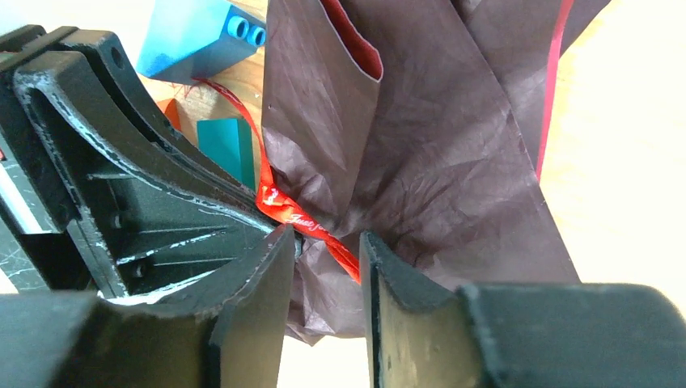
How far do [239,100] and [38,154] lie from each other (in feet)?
0.328

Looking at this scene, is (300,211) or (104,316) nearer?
(104,316)

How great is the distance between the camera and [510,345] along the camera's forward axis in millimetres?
31

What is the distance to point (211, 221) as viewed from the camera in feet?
0.492

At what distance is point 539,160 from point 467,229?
3.7cm

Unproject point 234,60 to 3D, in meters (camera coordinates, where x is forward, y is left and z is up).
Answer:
(0.178, 0.054, 0.068)

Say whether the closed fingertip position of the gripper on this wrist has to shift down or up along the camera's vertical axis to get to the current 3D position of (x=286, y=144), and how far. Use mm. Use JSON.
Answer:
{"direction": "up", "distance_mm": 38}

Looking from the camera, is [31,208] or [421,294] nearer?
[421,294]

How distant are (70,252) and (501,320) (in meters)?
0.151

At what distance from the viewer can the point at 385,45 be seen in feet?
0.352

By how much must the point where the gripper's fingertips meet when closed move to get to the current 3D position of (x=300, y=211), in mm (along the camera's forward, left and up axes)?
(2, 11, 10)

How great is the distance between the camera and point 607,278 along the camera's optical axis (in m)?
0.149

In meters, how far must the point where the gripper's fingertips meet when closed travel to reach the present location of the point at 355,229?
0.015

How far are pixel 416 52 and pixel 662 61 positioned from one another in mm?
102

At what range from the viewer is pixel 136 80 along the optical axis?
0.450 ft

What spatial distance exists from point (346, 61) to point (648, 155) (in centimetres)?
12.9

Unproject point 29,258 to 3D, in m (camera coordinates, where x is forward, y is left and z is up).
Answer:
(0.112, 0.101, -0.021)

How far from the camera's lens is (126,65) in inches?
5.22

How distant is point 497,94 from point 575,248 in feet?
0.277

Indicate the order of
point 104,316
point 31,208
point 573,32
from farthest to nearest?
point 573,32
point 31,208
point 104,316

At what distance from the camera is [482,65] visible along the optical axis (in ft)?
0.360

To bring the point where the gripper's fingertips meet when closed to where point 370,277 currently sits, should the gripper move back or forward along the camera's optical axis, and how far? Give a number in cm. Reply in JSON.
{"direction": "back", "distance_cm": 4.8}

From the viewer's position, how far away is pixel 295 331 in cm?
18.7

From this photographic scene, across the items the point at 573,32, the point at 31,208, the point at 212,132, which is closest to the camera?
the point at 31,208

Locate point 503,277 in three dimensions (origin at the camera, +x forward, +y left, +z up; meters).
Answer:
(0.137, -0.065, -0.034)

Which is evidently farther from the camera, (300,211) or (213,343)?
(300,211)

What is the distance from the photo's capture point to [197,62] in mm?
165
